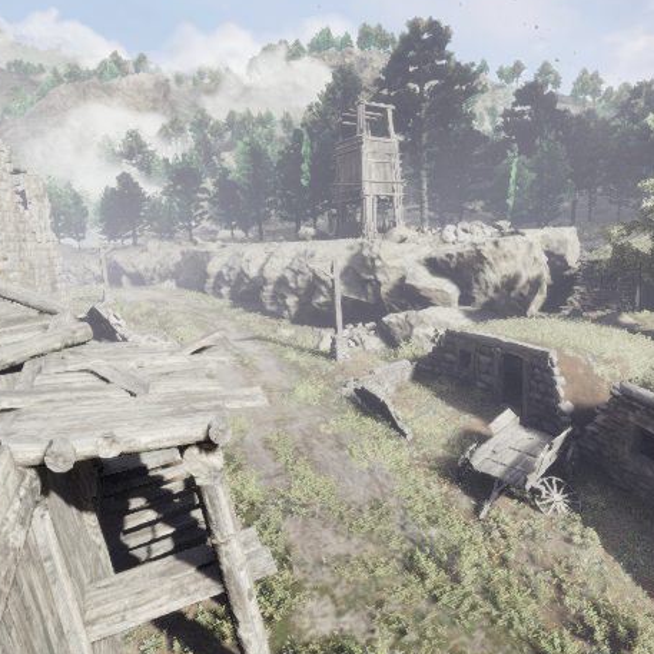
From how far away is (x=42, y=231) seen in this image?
947 inches

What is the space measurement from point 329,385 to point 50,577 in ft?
45.2

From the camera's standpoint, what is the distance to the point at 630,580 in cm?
955

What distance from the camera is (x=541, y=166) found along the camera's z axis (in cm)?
3700

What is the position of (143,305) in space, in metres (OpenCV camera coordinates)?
(-13.48, -1.68, 34.38)

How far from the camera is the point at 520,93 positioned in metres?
38.4

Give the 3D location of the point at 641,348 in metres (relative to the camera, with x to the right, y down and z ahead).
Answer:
(11.02, 0.73, 15.63)

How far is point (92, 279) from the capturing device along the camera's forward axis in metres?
60.5

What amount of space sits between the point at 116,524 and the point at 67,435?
5.28 m

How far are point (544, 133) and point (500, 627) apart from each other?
38816 mm

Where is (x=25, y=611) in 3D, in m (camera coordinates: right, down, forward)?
(-3.03, 2.86, 4.92)

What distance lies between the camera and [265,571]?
742cm

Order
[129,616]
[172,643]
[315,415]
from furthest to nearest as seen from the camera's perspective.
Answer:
[315,415] > [172,643] > [129,616]

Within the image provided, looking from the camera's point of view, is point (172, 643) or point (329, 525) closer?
point (172, 643)

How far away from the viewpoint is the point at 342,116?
31.4m

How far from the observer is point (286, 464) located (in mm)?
13704

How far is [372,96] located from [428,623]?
35.7 metres

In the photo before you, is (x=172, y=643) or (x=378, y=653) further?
(x=172, y=643)

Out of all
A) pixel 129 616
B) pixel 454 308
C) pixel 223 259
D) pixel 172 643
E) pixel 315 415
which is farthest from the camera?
pixel 223 259

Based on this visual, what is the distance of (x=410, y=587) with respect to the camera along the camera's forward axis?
945 centimetres

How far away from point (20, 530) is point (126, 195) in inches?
2757

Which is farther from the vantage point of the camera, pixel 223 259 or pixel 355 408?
pixel 223 259

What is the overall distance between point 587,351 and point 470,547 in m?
8.32
